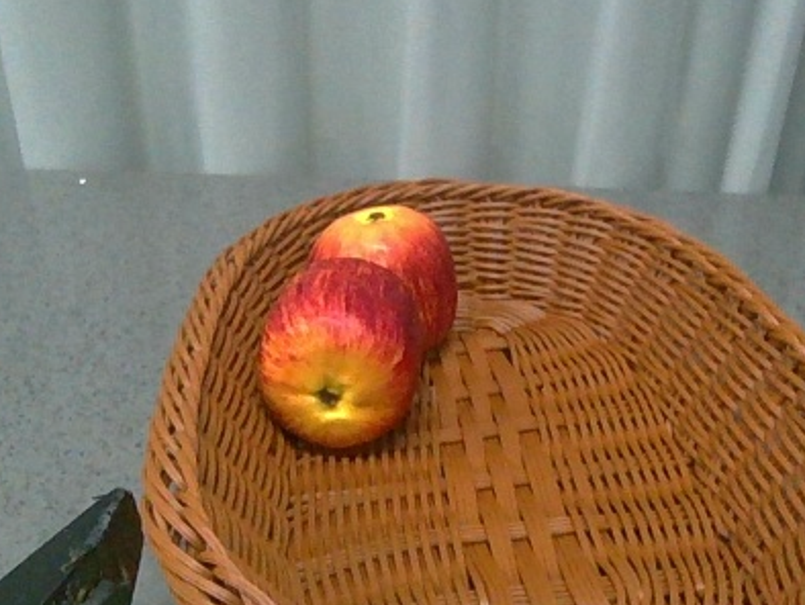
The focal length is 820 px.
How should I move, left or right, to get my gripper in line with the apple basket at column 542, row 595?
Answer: Right.
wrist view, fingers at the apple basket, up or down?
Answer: Down.
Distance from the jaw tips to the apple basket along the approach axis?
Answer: 0.109 m.
